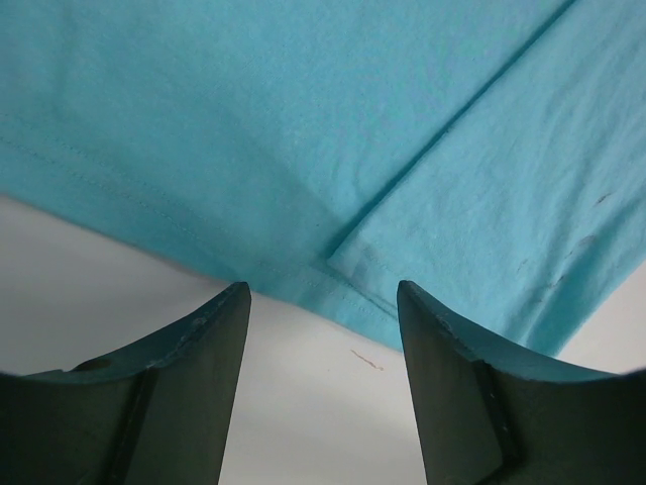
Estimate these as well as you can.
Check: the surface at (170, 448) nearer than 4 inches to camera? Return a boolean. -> True
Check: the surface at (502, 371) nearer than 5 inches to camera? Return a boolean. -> True
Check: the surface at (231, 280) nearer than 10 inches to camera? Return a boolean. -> True
